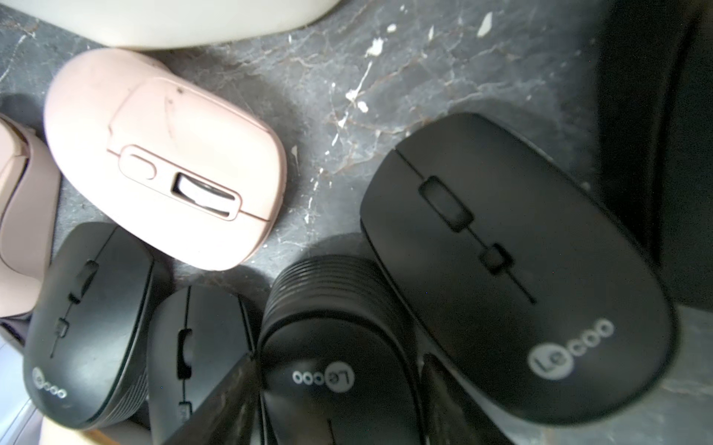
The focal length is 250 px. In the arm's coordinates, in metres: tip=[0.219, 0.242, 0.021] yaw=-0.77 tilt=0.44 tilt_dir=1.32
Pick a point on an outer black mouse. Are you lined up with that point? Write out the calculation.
Outer black mouse: at (199, 334)
Going straight down, the gripper lands at: (344, 364)
Gap right in the picture ≈ -0.060 m
Gap up in the picture ≈ 0.006 m
Picture right, in the arm's axes = (cos(yaw), sin(yaw)) = (cos(-0.77), sin(-0.77)) = (0.718, -0.696)
Picture up, in the arm's axes = (-sin(yaw), cos(yaw)) = (0.696, 0.718)
Move = gap right × picture right + gap up × picture up = -0.060 × (0.718, -0.696) + 0.006 × (0.696, 0.718) = (-0.039, 0.046) m
Goal = tip + move = (0.219, 0.242) + (-0.039, 0.046) = (0.180, 0.288) m
Length of the move = √((-0.039)² + 0.046²) = 0.060 m
Lined up (within 0.02 m)? 0.060 ≥ 0.02, so no
